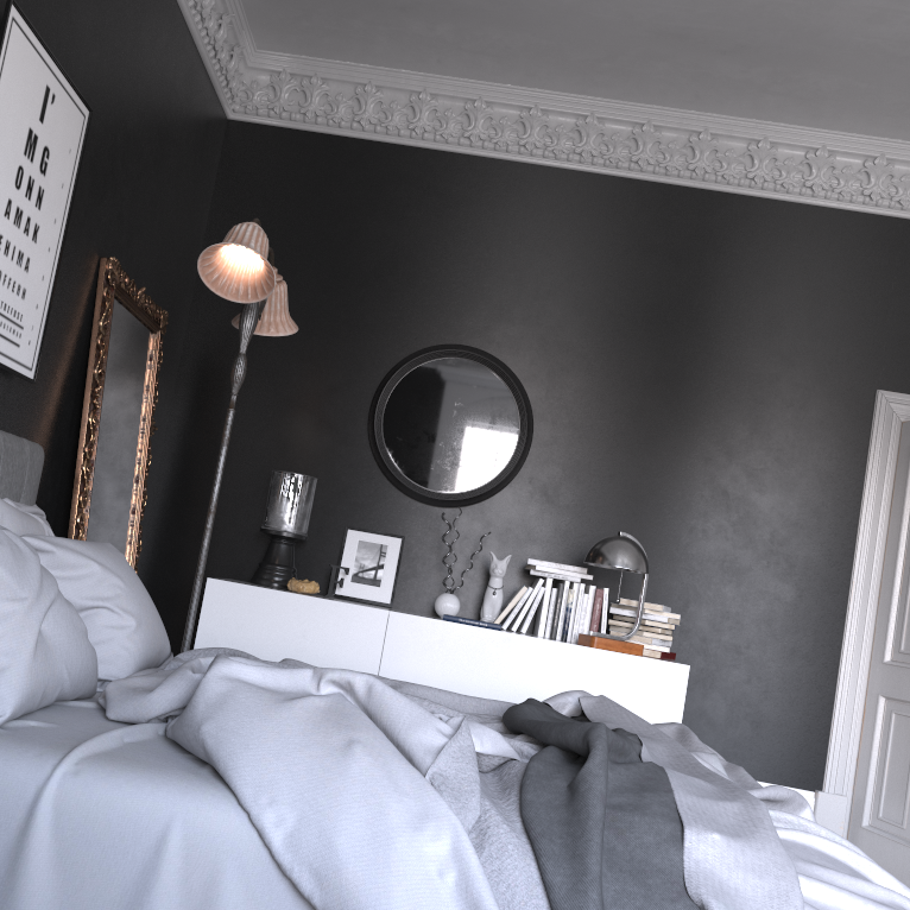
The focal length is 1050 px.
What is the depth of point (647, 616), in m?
5.50
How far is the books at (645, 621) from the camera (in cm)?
550.6
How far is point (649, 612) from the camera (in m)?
5.53
